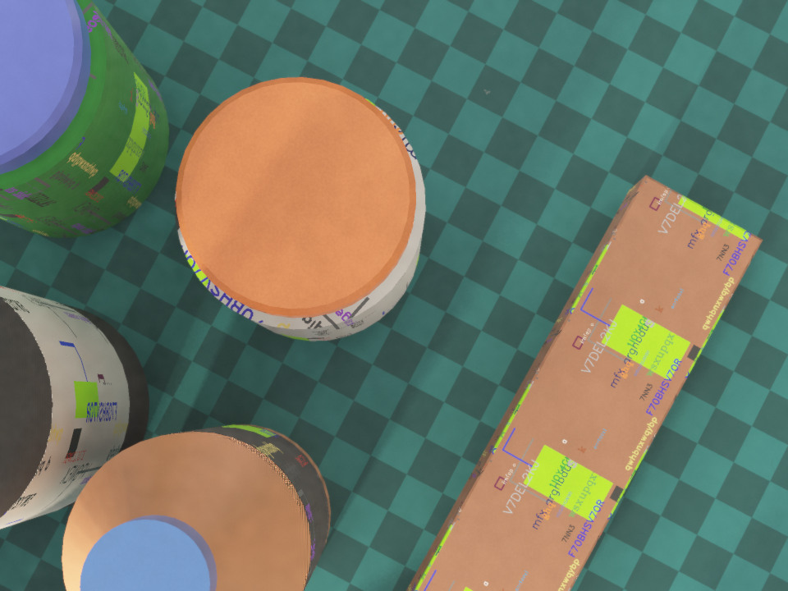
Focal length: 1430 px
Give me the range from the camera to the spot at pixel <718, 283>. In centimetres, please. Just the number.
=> 49.7
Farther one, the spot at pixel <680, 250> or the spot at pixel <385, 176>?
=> spot at pixel <680, 250>
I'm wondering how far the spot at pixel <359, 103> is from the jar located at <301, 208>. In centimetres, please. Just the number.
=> 3.5
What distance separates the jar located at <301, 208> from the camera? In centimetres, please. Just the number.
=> 42.2
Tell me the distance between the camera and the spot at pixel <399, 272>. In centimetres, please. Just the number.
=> 43.9
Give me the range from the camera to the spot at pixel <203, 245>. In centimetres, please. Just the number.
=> 42.1
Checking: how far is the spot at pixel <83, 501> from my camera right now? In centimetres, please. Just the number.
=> 38.5
